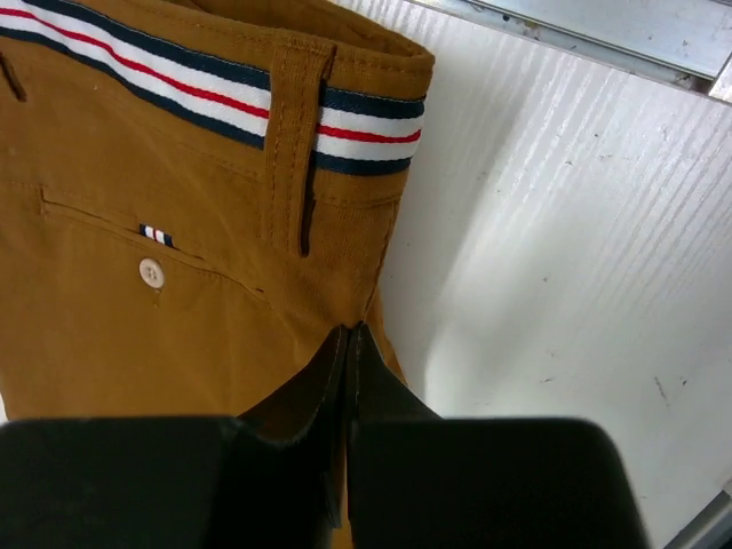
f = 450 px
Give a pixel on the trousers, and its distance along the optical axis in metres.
(137, 343), 0.24 m
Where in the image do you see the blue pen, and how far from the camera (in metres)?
Not in this picture
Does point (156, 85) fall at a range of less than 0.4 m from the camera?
Yes
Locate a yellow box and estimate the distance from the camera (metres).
Not found
